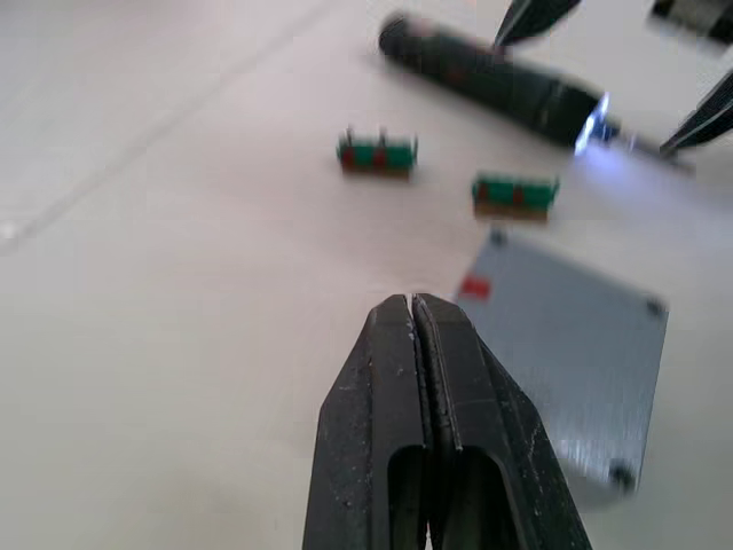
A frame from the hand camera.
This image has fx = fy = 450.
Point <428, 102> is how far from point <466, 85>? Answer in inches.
1.2 in

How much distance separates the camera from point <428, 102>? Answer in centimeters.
33.5 cm

